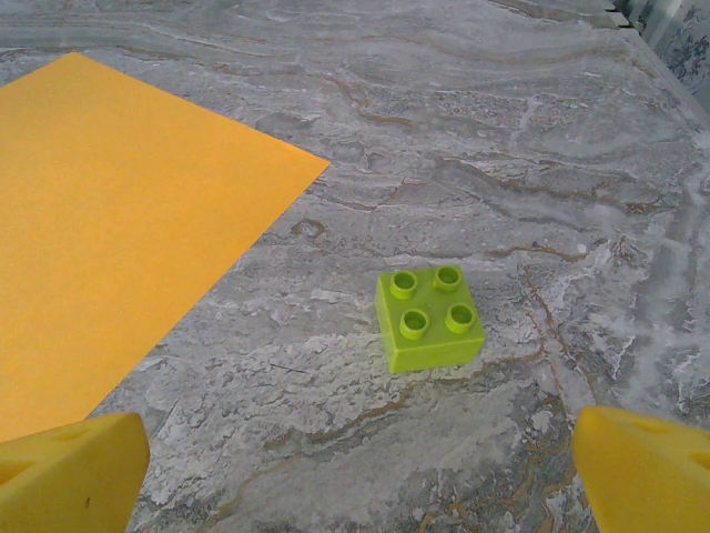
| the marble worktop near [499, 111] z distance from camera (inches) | 10 |
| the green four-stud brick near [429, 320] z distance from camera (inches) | 6 |
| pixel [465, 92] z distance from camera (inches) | 11 |
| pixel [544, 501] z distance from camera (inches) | 5 |
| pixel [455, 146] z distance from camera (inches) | 9 |
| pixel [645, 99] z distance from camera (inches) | 11 |
